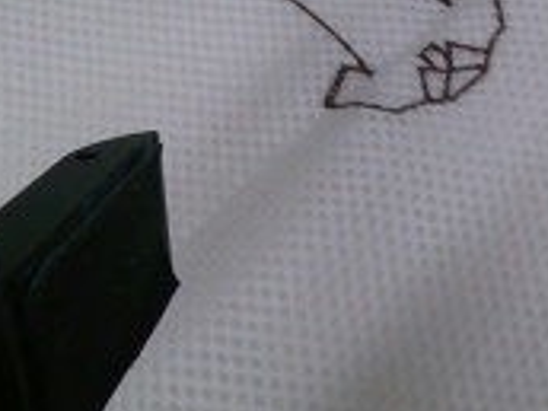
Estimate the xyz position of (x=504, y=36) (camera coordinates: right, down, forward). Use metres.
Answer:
(0.069, -0.050, 0.196)

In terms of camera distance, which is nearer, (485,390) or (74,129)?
(485,390)

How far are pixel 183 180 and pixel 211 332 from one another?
0.04 meters

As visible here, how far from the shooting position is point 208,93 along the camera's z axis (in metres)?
0.21

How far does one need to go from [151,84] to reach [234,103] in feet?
0.08

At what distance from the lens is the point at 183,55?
212 millimetres

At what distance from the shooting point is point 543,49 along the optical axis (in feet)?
0.63

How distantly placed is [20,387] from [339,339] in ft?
0.38

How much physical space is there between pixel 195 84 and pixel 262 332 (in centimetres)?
7.5

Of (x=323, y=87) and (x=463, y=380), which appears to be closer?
(x=463, y=380)

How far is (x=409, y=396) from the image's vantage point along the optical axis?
17.4 cm

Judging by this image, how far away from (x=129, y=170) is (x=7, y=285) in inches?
1.03

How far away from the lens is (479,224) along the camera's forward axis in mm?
182

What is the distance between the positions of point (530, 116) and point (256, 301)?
3.62 inches

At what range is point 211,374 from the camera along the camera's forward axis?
184 millimetres

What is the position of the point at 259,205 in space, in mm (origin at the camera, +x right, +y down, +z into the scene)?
(-3, 0, 195)

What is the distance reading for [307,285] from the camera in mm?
186

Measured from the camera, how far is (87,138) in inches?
8.22

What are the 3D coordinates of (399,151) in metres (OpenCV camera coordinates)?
(0.036, -0.015, 0.192)

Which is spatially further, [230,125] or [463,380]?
[230,125]

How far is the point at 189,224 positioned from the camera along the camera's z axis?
19.7 cm
